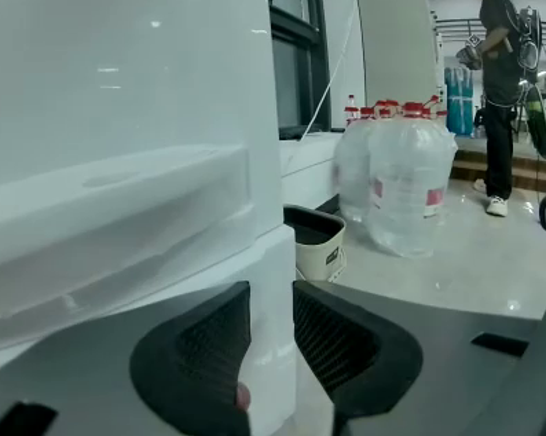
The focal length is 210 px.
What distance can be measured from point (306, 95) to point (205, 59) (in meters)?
1.427

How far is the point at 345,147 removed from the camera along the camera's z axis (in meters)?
0.833

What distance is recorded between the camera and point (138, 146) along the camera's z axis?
3.31 inches

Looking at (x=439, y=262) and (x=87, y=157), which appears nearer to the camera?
(x=87, y=157)

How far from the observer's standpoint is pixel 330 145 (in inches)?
34.35

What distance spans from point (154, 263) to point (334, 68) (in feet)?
4.736

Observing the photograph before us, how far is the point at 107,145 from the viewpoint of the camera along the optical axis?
0.075 metres

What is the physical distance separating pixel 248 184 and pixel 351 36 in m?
1.394

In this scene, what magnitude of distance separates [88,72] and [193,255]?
115 mm

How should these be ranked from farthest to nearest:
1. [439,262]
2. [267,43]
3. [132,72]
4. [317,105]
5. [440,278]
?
[317,105] → [439,262] → [440,278] → [267,43] → [132,72]

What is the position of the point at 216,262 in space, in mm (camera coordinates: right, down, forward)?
(-29, 23, 105)

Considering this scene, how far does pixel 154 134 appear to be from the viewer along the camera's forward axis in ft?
0.286

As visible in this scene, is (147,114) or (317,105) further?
(317,105)

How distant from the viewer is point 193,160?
0.083 m

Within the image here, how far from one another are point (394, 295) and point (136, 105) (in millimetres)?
662

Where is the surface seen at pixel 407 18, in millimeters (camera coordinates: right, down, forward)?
(761, -1044, 695)

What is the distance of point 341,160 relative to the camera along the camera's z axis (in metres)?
0.869

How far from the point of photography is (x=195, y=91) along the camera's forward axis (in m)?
0.088

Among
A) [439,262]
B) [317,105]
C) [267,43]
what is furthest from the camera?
[317,105]

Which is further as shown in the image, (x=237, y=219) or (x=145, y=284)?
(x=237, y=219)

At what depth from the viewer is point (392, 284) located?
0.567 meters

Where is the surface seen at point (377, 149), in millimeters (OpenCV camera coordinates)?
(364, -228, 647)

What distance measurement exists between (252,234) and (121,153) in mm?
80
